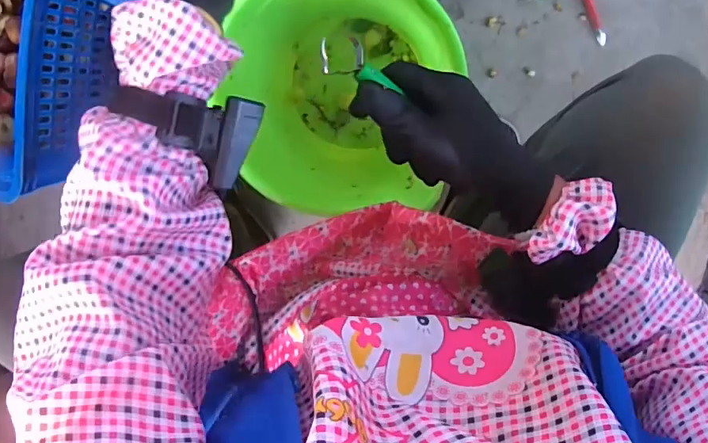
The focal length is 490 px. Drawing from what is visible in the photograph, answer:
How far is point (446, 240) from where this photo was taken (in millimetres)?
458

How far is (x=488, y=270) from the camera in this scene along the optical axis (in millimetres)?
363

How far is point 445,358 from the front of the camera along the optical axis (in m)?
0.295

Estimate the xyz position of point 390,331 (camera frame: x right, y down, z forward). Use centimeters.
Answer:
(2.3, 6.8, 29.6)

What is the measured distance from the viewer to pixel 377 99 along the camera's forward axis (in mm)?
315

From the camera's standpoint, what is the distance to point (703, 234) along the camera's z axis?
72.4 centimetres

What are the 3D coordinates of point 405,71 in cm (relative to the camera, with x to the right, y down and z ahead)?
(3.6, -10.4, 32.6)

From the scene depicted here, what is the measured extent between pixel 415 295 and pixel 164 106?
9.47 inches

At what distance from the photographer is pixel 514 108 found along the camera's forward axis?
0.688 metres

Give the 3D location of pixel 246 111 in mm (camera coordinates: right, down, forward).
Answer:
(-80, -81, 349)

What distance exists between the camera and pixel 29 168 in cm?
51.0

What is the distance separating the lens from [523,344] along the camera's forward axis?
28.9 cm

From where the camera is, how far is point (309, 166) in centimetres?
62.3

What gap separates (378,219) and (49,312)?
0.329m
